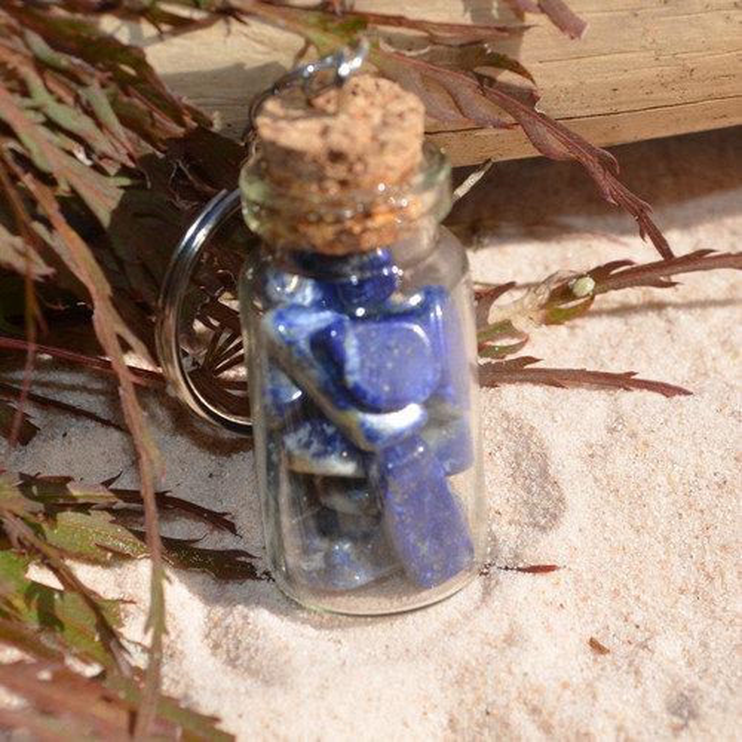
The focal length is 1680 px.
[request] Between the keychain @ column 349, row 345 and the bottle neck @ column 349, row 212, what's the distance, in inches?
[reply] 0.5 in.
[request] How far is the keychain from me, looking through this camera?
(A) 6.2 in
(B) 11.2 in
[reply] A
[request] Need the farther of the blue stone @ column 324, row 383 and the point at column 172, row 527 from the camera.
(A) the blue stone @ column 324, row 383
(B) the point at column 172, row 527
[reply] B
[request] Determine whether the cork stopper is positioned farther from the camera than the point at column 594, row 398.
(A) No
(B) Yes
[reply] A
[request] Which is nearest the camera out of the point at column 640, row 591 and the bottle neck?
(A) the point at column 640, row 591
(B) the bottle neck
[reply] B
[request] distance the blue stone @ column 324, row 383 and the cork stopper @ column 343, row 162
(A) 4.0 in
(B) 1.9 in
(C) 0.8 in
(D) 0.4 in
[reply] C
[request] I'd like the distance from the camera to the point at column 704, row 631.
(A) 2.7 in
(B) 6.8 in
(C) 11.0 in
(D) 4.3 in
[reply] B
